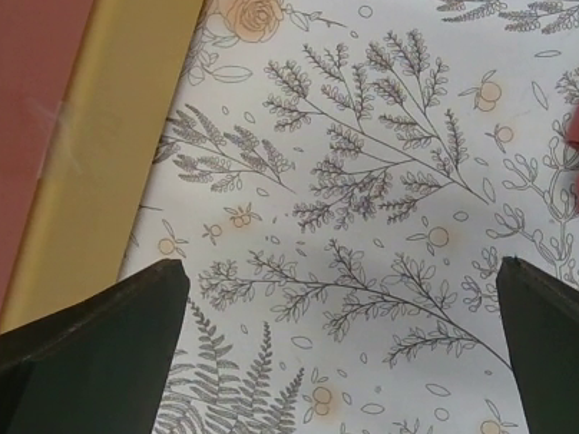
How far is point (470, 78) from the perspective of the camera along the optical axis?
247mm

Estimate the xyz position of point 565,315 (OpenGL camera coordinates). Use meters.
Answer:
(0.051, -0.018, -0.100)

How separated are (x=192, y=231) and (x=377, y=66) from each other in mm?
121

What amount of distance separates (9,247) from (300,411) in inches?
5.81

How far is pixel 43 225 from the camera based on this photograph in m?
0.22

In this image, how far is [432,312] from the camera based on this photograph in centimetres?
25.5

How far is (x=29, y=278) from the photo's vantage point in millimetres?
226

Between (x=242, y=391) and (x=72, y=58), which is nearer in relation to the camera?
(x=72, y=58)

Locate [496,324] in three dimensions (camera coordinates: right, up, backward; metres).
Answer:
(0.093, -0.048, -0.246)

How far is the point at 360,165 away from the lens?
0.26 meters

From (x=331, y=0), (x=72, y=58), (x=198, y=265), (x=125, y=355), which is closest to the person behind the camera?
(x=125, y=355)

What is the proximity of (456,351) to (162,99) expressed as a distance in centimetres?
18.2

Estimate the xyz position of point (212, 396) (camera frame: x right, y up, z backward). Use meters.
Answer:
(-0.037, -0.089, -0.286)

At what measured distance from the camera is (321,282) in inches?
10.58

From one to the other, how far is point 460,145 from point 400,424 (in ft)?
0.43

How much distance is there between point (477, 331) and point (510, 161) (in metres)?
0.08

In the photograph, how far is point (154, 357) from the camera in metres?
0.13

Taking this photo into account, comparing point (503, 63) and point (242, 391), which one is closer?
point (503, 63)

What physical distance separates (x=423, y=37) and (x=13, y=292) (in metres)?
0.20

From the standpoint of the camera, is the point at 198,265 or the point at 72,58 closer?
the point at 72,58

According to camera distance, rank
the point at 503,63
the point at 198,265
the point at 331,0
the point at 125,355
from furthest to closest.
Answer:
the point at 198,265, the point at 331,0, the point at 503,63, the point at 125,355

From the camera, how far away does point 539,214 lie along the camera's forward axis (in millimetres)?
240

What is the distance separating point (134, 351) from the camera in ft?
0.39
